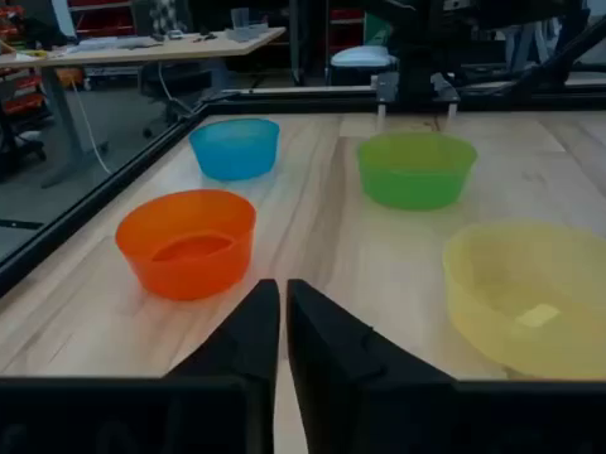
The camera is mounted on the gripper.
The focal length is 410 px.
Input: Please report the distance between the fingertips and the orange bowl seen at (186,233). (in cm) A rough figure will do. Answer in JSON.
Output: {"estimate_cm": 31}
